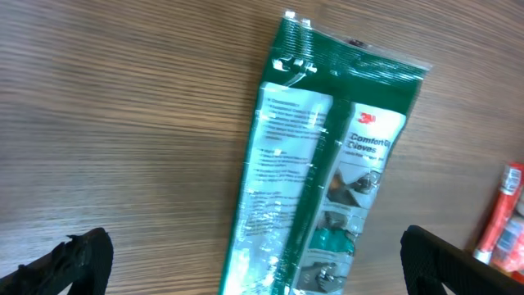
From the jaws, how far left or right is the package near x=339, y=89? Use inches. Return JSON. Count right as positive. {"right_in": 2.2}
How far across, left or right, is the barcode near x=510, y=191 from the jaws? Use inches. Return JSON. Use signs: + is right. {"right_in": 12.3}
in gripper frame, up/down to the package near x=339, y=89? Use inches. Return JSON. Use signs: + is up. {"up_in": 1.0}
